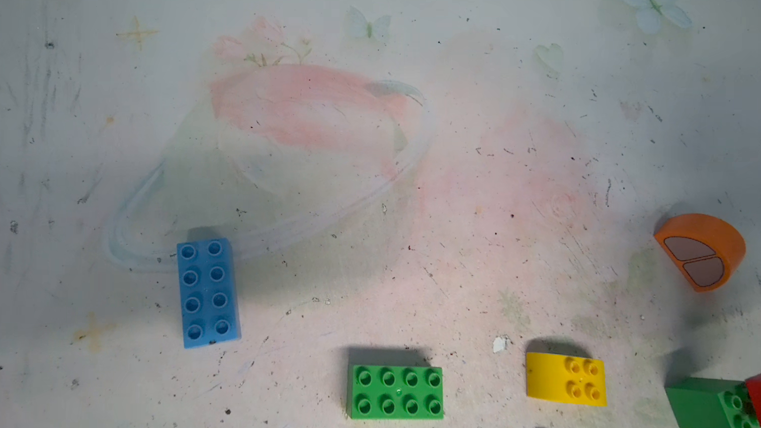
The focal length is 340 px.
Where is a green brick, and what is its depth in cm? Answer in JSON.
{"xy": [393, 393], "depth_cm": 22.4}
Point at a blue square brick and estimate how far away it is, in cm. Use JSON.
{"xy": [205, 265], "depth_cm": 22.0}
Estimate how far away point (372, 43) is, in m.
0.314
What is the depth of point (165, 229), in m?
0.239
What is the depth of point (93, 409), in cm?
20.7
